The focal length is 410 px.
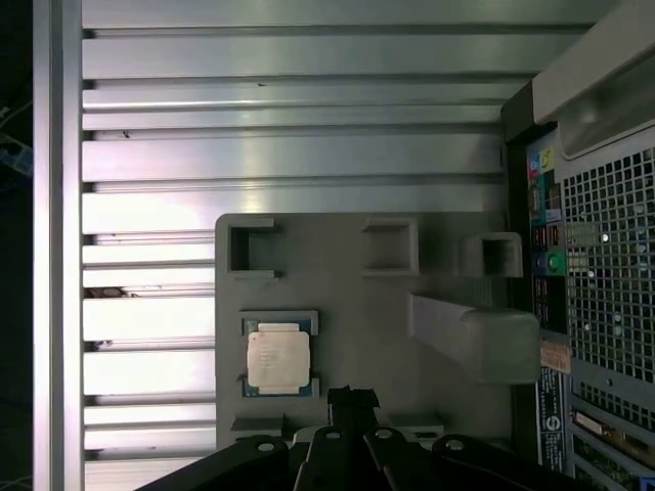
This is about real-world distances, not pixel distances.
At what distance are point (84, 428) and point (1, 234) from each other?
3.528 feet

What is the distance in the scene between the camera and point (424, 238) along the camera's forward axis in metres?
0.30

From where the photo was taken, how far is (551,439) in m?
0.28

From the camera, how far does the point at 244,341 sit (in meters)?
0.29

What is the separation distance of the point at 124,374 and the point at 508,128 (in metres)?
0.34

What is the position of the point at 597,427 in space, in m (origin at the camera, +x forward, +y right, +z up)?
(0.241, 0.163, -0.106)

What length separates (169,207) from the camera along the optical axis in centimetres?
30.4

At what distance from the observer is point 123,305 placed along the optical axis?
0.985 feet

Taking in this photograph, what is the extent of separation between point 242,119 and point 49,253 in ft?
0.58

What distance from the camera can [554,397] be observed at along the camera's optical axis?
0.28 meters

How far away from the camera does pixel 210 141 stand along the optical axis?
30.7 centimetres

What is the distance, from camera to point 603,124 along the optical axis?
0.710ft

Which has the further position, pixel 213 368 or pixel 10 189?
pixel 10 189

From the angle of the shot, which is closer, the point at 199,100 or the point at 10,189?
the point at 199,100

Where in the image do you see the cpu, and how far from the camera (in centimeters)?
(277, 358), 28.1 centimeters

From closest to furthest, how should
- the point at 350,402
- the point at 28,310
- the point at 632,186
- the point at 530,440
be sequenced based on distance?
1. the point at 350,402
2. the point at 632,186
3. the point at 530,440
4. the point at 28,310

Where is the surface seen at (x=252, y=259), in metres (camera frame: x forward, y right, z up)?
(0.298, -0.055, -0.006)

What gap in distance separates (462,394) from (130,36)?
0.37m
